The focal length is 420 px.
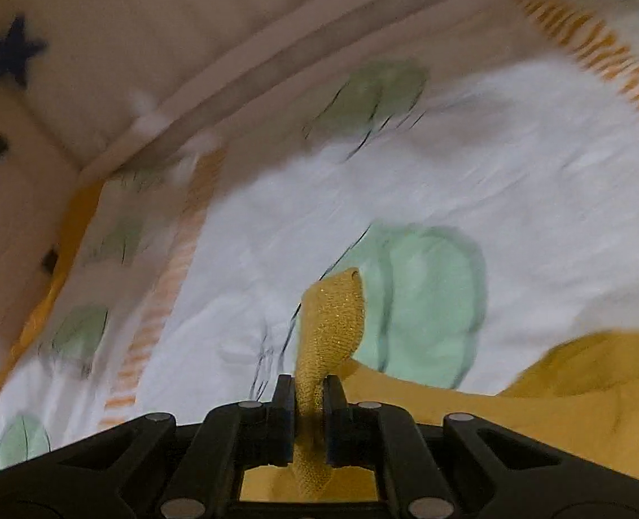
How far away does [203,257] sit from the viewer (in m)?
0.70

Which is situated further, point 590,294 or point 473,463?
point 590,294

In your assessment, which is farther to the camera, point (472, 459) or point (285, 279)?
point (285, 279)

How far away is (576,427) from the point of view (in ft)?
0.67

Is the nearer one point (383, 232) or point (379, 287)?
point (379, 287)

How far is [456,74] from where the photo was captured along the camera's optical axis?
64.2cm

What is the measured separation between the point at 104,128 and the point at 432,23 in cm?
94.6

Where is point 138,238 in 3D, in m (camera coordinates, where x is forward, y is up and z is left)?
(0.866, 0.050, 0.396)

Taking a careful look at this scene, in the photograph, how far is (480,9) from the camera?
2.446ft

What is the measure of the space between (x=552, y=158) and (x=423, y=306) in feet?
0.71

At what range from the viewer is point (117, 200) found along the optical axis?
3.293 feet

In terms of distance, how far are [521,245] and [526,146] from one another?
0.523ft

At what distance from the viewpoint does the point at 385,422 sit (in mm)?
87

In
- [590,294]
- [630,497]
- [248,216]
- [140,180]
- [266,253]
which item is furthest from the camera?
[140,180]

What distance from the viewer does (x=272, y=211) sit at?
667 millimetres

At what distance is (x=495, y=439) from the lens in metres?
0.08

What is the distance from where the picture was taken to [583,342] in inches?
9.68

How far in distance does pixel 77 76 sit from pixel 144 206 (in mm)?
498

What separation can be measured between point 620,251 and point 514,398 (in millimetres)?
149

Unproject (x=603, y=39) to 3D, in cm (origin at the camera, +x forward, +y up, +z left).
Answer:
(47.1, 34.7, -43.4)

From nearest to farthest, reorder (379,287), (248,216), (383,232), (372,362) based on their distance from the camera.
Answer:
(372,362) → (379,287) → (383,232) → (248,216)

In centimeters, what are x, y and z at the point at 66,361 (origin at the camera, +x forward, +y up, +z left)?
(66.5, -18.3, 47.0)

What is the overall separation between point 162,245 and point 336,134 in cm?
41.3
